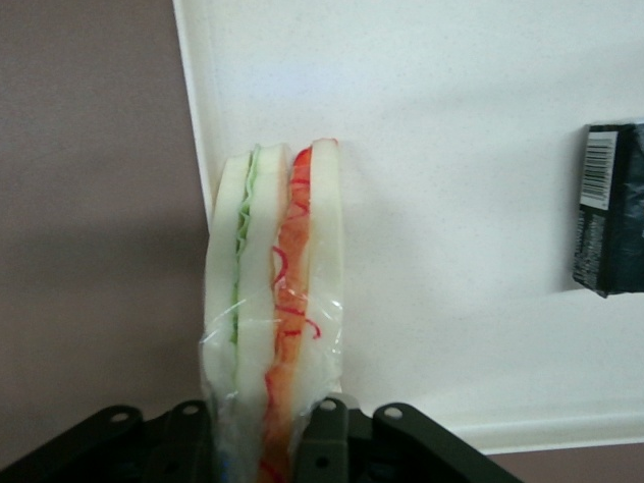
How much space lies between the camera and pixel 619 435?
0.216 meters

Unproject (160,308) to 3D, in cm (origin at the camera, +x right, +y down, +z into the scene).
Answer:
(-8.2, 3.4, 20.0)

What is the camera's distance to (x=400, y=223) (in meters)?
0.188

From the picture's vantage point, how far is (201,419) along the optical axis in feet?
0.359

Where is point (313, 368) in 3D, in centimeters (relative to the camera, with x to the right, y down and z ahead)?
(-0.3, 3.7, 11.6)

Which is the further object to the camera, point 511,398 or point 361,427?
point 511,398

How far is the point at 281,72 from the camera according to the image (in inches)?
6.76

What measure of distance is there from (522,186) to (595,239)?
0.126 feet

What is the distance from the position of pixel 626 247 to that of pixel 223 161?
7.04 inches

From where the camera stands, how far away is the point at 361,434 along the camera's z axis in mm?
107

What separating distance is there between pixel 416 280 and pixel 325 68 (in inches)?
4.20

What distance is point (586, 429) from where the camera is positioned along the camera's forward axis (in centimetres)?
21.5

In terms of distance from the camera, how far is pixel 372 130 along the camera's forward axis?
0.582 ft

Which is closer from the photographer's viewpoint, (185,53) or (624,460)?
(185,53)

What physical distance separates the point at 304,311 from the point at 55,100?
151mm

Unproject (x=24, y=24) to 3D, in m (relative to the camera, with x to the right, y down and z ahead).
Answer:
(-0.126, -0.092, 0.169)

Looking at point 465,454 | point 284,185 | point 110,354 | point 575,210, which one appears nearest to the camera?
point 465,454

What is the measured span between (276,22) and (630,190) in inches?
6.36

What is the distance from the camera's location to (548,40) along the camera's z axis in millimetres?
168

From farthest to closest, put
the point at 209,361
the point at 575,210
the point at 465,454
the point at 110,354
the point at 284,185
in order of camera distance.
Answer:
1. the point at 110,354
2. the point at 575,210
3. the point at 284,185
4. the point at 209,361
5. the point at 465,454

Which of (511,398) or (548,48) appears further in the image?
(511,398)

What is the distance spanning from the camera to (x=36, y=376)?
20.9cm

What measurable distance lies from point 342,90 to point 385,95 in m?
0.019
